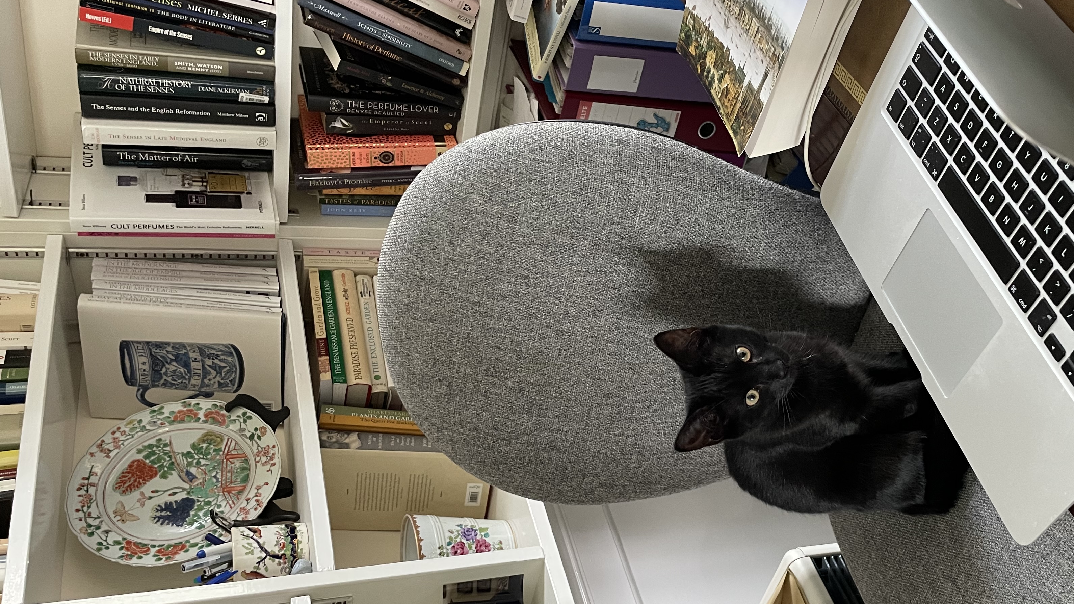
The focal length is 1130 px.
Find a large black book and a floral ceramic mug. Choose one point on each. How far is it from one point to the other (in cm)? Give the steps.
Large black book: at (175, 110), depth ≈ 143.6 cm
Floral ceramic mug: at (452, 536), depth ≈ 134.0 cm
Gap across the image ≈ 64.5 cm
Depth gap = 143.6 - 134.0 = 9.6 cm
Straight-line distance = √(gap across the image² + depth gap²) = √(64.5² + 9.6²) = 65.2 cm
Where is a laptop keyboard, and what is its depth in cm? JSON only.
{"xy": [1051, 232], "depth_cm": 67.9}
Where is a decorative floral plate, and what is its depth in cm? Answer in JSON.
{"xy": [171, 480], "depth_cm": 139.8}
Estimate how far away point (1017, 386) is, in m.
0.692
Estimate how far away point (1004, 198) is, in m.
0.703
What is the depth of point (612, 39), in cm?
118.5
